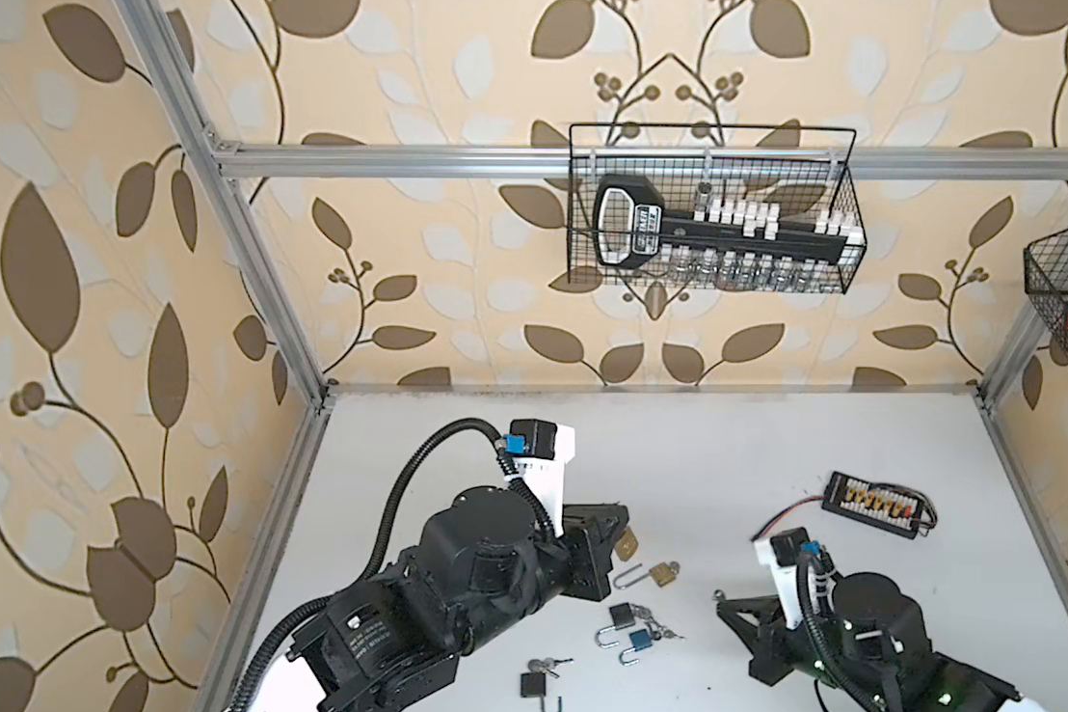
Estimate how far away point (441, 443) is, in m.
0.61
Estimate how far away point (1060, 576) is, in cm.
104.8
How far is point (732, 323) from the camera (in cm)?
116.6
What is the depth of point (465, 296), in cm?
111.5
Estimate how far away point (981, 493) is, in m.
1.09
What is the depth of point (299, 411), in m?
1.26
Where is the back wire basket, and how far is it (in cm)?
(741, 221), 84.0 cm
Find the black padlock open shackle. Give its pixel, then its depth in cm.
(532, 684), 89.8 cm
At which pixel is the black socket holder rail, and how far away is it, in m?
(628, 234), 0.875 m
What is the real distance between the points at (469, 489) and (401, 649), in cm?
10.9
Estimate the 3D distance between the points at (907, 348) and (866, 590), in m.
0.73
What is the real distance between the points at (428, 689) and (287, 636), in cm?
9.6
